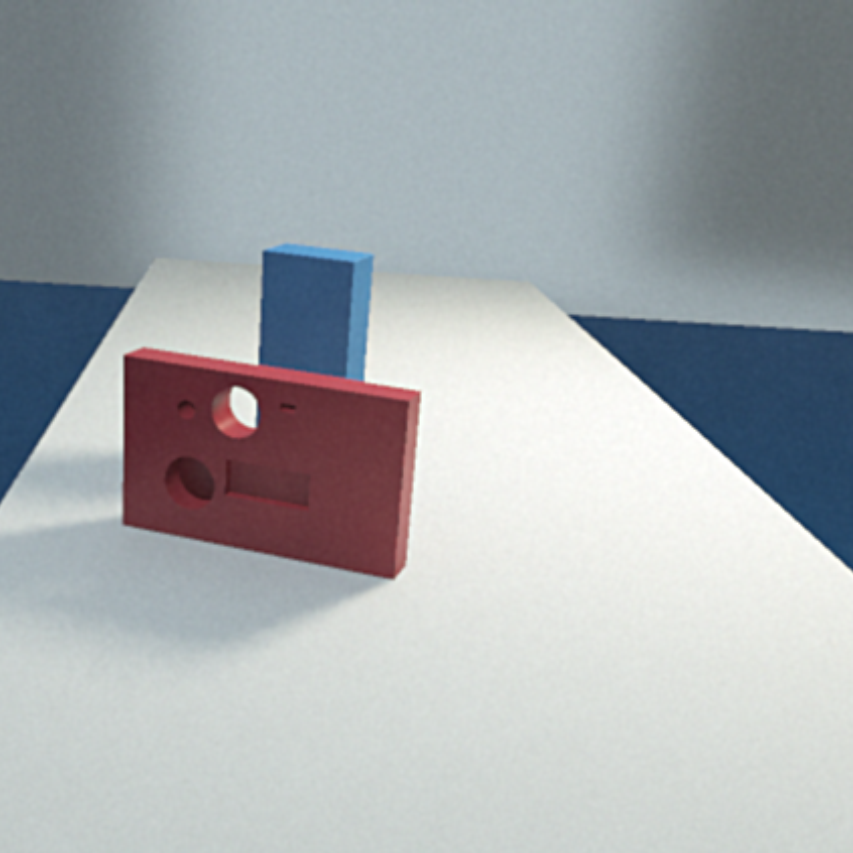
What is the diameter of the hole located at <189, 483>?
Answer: 4.0 cm.
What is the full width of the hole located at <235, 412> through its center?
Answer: 3.6 cm.
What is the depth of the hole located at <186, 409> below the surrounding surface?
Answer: 2.0 cm.
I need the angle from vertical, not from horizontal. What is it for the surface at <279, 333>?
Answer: 0°.
